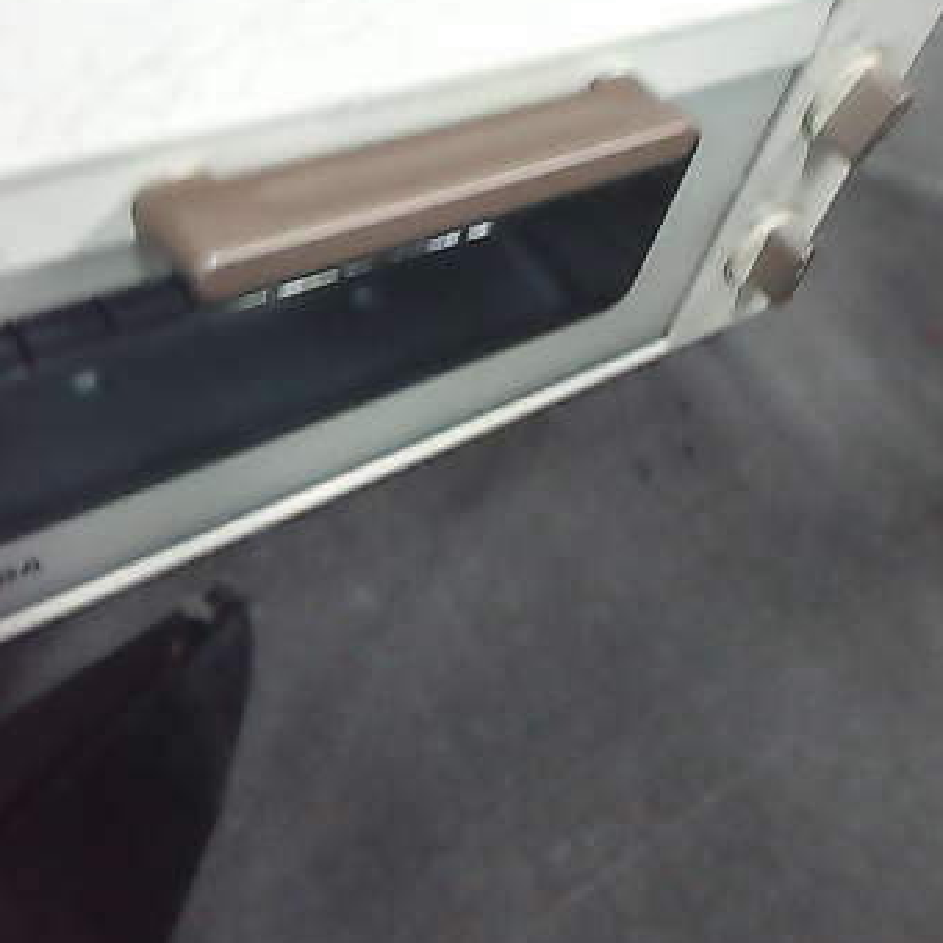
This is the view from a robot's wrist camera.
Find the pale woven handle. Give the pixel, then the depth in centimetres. This photo doesn't show any pale woven handle.
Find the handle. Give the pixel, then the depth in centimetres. (425, 184), 27.5 cm
